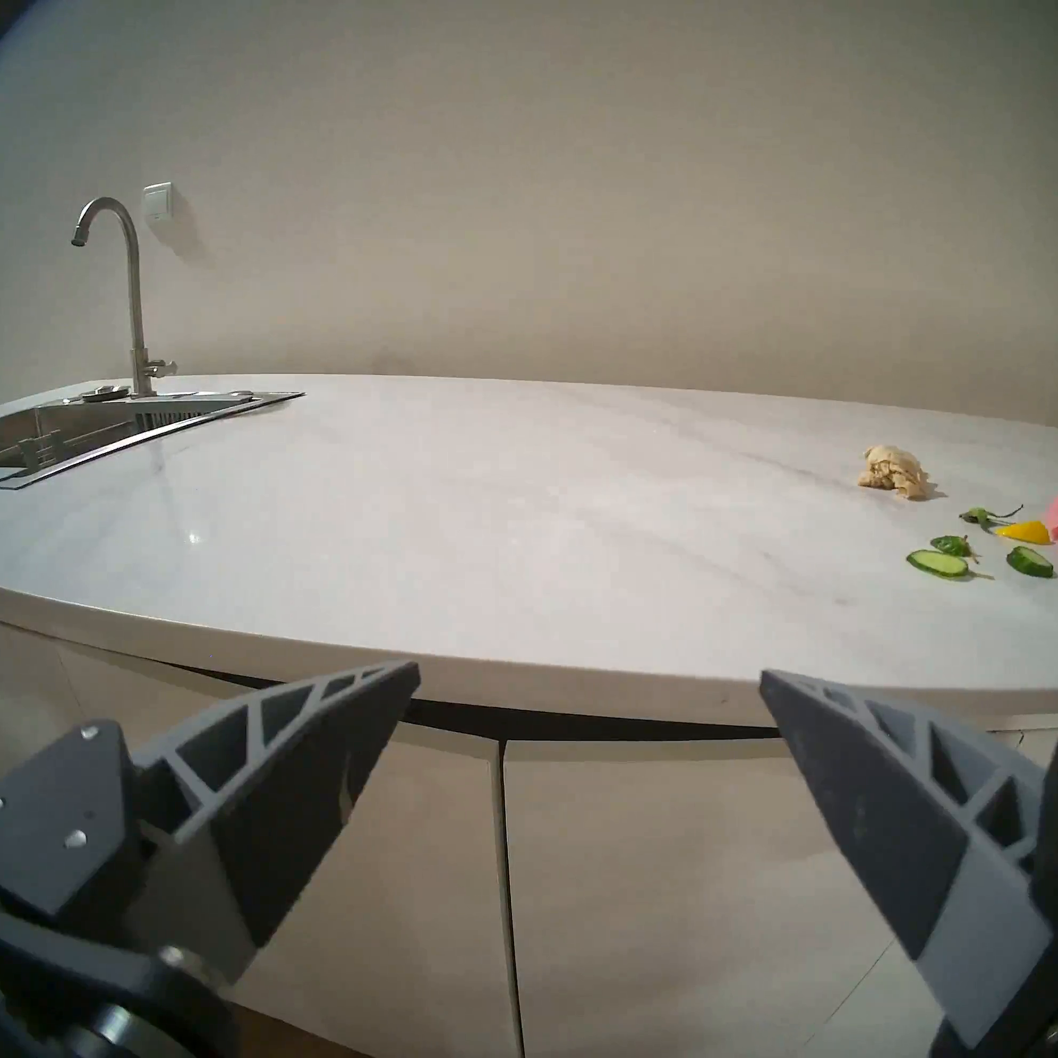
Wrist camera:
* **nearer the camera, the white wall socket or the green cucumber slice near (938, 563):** The green cucumber slice
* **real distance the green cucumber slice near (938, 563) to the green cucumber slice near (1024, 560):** 2.3 inches
